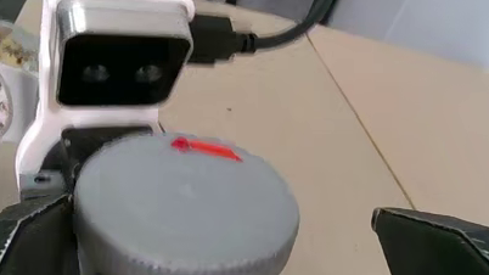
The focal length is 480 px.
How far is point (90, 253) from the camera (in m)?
0.095
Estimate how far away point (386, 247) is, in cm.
9.8
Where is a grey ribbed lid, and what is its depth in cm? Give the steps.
Location: (181, 224)
Endpoints: (75, 209), (297, 226)
Span in the image = √((297 − 75)² + (226 − 209)²) = 223 px
Actual span ≈ 4.5 cm
Distance from the camera = focal length × actual span ÷ span in the image = 480 × 4.5 ÷ 223 = 9.7 cm
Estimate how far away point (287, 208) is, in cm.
10.3
